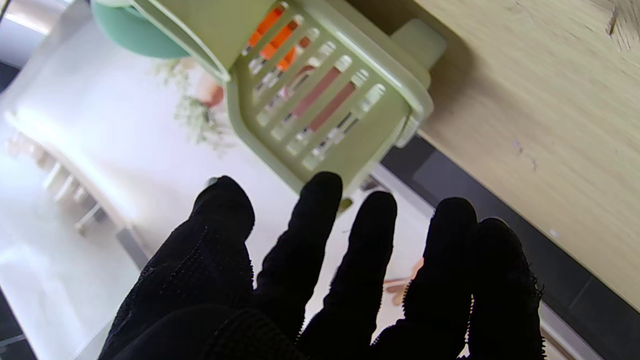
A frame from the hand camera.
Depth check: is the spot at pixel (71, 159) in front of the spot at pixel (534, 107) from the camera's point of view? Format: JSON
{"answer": false}
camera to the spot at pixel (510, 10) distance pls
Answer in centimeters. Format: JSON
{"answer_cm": 19.6}
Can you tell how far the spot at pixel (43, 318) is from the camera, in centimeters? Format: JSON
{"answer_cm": 83.5}
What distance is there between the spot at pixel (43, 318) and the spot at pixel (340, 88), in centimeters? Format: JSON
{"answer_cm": 110.2}
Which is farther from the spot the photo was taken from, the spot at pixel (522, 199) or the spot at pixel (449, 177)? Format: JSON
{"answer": "spot at pixel (449, 177)"}
